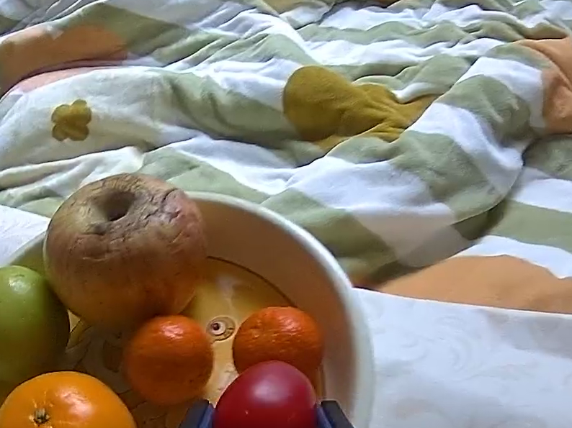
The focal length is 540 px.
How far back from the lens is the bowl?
24.6 centimeters
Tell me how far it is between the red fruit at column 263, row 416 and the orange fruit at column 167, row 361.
8.0 centimeters
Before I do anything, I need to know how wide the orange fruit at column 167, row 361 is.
3.6 centimeters
